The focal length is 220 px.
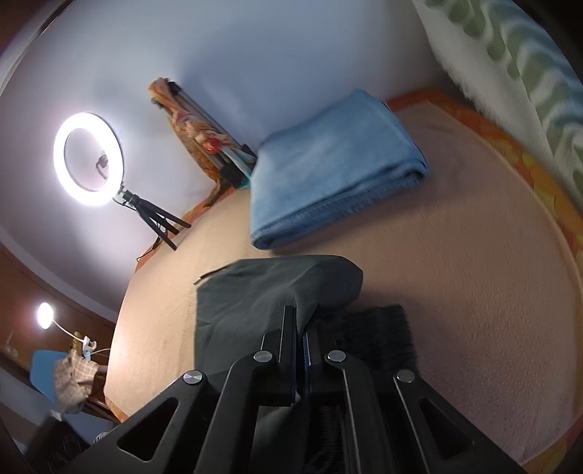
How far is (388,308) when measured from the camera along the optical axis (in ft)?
0.543

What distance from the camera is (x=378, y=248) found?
22.2 cm

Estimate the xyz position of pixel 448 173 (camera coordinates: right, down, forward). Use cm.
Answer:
(18.8, -9.5, 21.4)

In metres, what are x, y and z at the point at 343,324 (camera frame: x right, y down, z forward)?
(0.039, 0.057, 0.169)

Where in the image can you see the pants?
(277,288)

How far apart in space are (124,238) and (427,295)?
3.031ft

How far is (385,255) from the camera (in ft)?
0.700

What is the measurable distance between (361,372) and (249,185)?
1.503 feet

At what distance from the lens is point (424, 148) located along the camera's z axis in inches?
10.00

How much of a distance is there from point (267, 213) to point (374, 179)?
143mm

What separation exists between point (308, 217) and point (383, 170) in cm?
10.5

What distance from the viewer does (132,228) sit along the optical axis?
2.106 feet

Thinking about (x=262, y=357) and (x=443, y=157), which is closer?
(x=262, y=357)

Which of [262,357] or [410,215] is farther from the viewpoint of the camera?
[410,215]

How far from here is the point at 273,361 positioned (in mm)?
76

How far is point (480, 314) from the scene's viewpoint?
135 millimetres

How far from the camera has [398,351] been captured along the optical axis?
0.472 ft

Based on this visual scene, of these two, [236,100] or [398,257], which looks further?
[236,100]

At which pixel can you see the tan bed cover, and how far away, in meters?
(474,310), 0.140 meters
